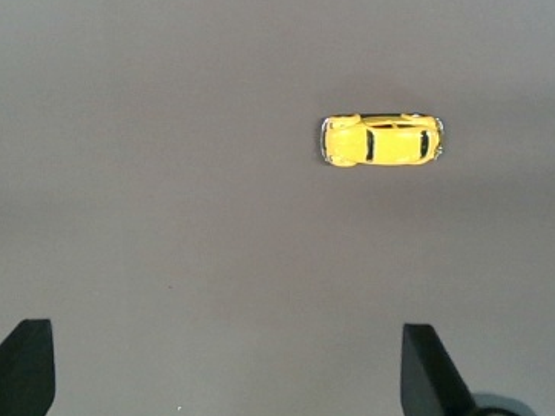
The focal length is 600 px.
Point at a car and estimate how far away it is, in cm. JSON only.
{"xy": [393, 140], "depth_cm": 53.0}
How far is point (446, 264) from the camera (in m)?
0.598
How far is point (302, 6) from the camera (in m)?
0.537
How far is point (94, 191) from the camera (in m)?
0.571
